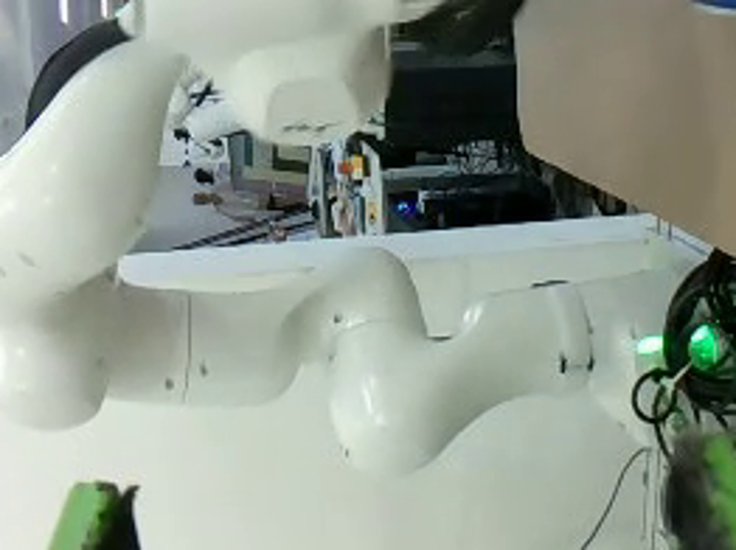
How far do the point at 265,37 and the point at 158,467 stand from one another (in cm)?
170.8

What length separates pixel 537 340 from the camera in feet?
3.22

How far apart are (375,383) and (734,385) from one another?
338 mm

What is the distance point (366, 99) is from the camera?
505 mm

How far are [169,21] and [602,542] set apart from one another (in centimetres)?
207.0

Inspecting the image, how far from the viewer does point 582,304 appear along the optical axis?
0.99 meters

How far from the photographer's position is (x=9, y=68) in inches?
199.93

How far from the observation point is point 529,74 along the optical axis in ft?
3.59

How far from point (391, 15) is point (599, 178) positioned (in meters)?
0.49

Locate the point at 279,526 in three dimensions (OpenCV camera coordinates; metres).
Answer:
(-0.192, 0.543, 2.126)

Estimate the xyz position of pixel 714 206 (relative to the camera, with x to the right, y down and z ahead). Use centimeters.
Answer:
(25.0, -4.8, 69.7)

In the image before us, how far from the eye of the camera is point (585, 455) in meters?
2.23

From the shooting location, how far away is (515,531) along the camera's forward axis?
88.22 inches

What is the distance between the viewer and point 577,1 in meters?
0.92

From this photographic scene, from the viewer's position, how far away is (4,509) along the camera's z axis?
2.02 metres

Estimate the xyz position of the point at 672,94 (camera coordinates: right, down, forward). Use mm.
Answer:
(234, -138, 742)
